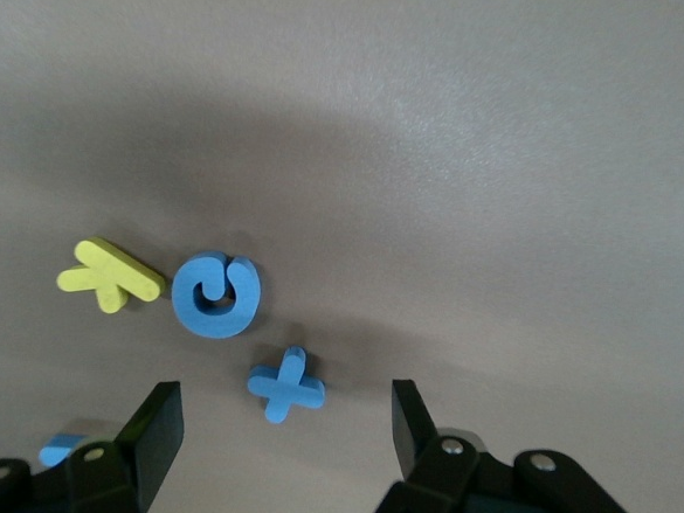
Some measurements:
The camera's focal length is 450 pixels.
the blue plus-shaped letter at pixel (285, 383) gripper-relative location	Left: 0.0 cm, then up: 0.2 cm, then forward: 0.8 cm.
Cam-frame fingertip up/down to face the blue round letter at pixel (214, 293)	Up.
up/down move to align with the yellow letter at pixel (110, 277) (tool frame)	Up: 4.4 cm.
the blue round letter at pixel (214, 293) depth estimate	16.4 cm.
